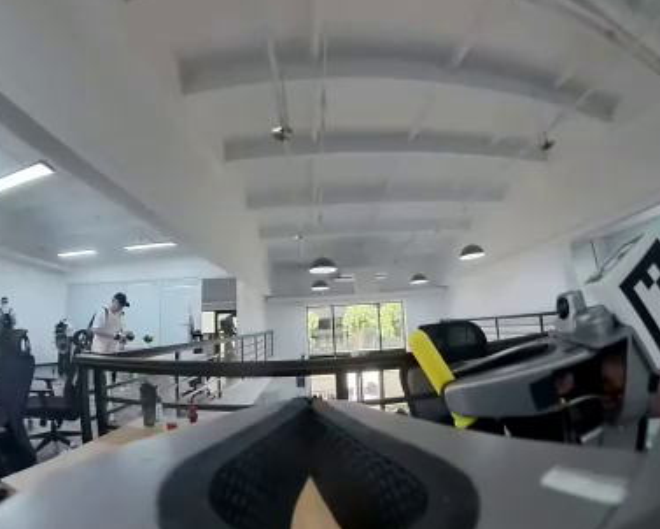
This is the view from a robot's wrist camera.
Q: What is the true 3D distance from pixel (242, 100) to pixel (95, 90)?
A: Roughly 1.91 meters.
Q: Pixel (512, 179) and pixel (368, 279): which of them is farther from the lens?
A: I'd go with pixel (368, 279).
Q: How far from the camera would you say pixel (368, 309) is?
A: 6.95 meters from the camera.
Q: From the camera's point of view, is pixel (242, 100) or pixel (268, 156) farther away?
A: That would be pixel (268, 156).
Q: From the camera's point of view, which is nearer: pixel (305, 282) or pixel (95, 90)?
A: That's pixel (95, 90).
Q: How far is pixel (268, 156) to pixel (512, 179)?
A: 4.78 meters
